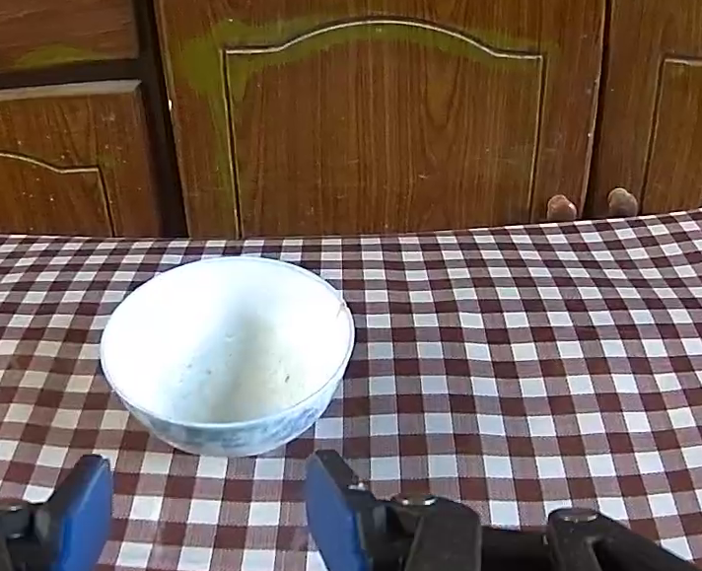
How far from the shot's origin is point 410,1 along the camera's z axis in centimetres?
54.4

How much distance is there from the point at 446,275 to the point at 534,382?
12.0 cm

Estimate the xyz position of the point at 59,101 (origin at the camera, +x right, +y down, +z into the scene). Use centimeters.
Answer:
(-25.8, -16.9, 61.2)

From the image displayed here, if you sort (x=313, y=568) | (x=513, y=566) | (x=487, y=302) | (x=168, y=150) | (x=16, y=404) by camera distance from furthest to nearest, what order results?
1. (x=168, y=150)
2. (x=487, y=302)
3. (x=16, y=404)
4. (x=313, y=568)
5. (x=513, y=566)

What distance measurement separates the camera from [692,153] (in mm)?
597

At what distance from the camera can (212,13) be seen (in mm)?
554

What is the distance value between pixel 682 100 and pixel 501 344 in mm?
296

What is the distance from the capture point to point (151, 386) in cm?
37.7

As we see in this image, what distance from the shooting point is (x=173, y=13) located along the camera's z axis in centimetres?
55.5

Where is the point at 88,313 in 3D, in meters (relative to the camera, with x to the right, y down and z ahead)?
(-0.178, 0.019, 0.477)

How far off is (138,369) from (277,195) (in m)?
0.306

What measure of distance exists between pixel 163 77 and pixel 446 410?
0.392 metres

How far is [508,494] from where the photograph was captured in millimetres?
364

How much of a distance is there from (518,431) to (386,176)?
29.3 cm

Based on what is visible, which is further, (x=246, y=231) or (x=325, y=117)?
(x=246, y=231)

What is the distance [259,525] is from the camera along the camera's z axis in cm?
34.7

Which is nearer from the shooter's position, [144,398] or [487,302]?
[144,398]

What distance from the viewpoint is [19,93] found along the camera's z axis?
607 mm

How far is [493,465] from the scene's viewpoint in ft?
1.244

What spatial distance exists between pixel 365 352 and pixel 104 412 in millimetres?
160

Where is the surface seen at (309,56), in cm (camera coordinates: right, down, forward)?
(-3.0, -18.4, 57.4)

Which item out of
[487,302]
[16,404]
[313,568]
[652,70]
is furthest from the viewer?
[652,70]
